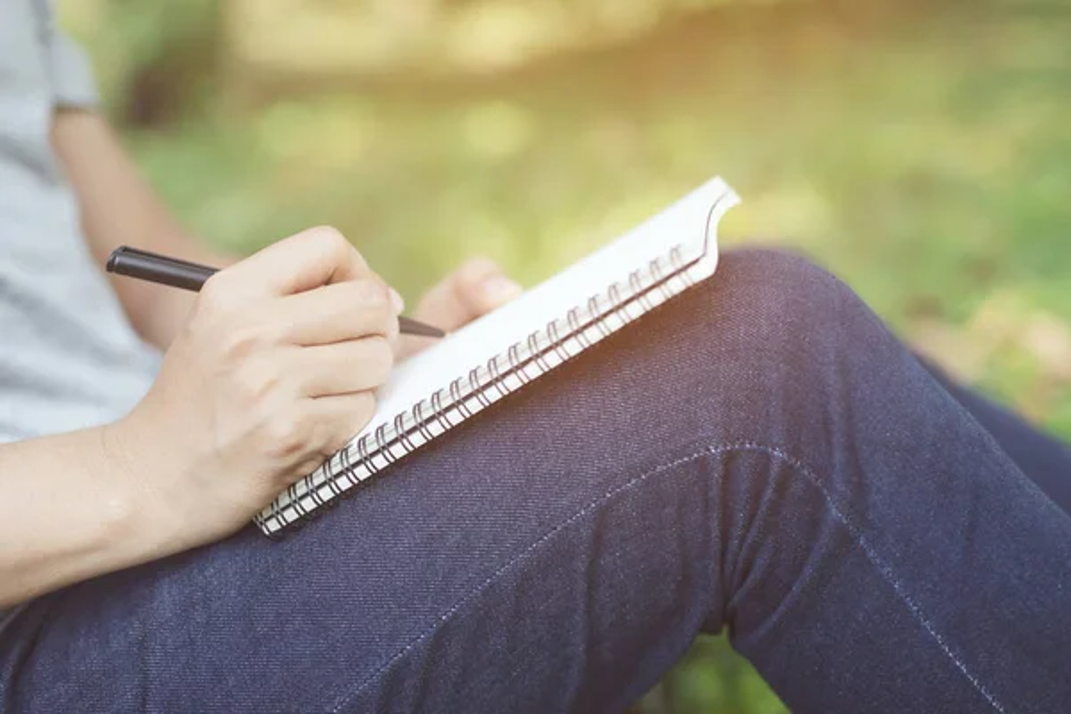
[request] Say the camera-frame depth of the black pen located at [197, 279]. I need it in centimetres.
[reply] 67.4 centimeters
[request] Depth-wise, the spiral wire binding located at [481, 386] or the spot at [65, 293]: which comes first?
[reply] the spiral wire binding located at [481, 386]
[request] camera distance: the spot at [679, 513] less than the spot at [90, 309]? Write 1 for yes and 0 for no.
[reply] 1
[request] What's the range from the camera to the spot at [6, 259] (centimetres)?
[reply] 77.3 centimeters
